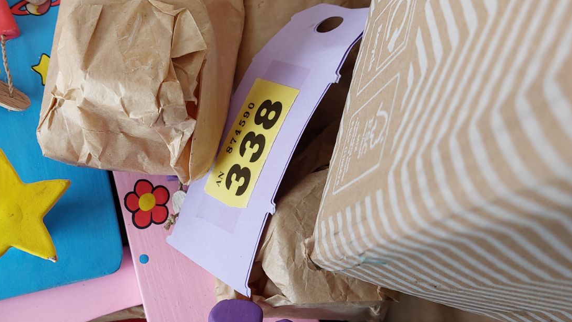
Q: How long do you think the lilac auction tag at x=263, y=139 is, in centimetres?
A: 14.8
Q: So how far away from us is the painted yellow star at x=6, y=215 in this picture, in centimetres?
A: 37.7
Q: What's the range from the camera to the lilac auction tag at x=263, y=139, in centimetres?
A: 35.1
